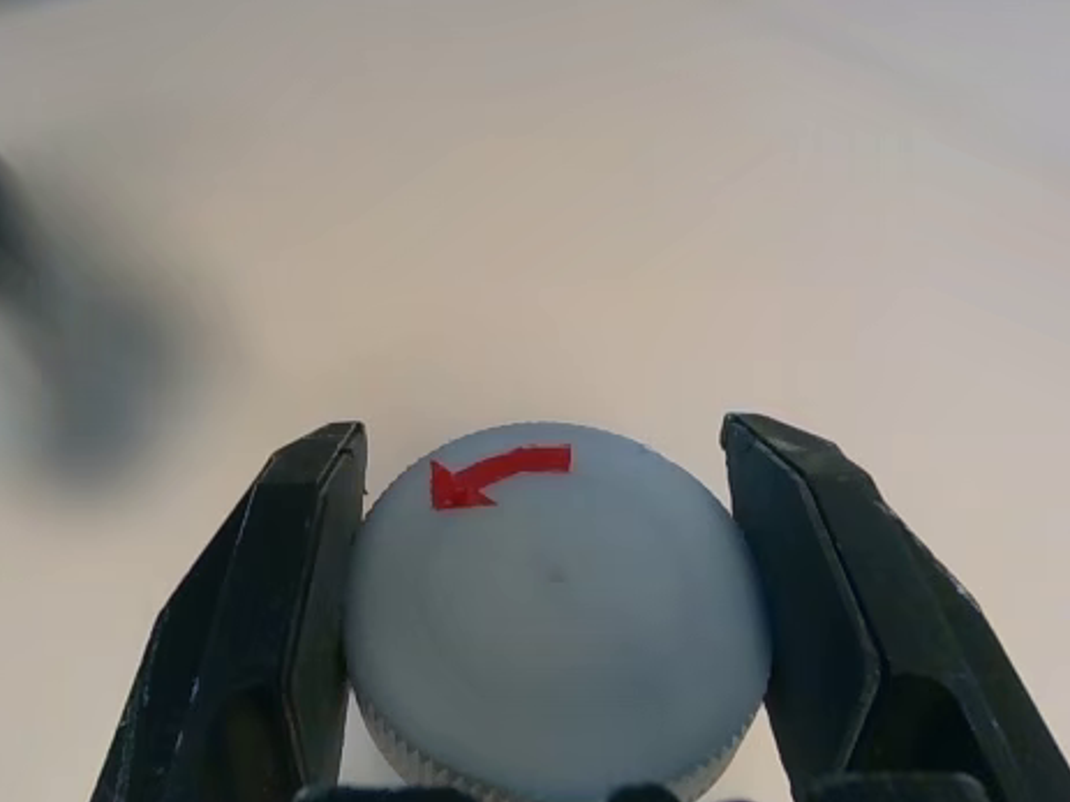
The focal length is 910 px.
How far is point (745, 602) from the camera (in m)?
0.107
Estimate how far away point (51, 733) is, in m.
0.291
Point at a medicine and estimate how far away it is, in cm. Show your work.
Position in the image: (560, 645)
Endpoints: (347, 625), (766, 625)
Size in the image = 766 − 347 = 419 px
Physical size ≈ 4.9 cm
Distance = focal length × physical size / size in the image = 910 × 4.9 / 419 = 10.6 cm
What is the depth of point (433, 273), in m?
0.442
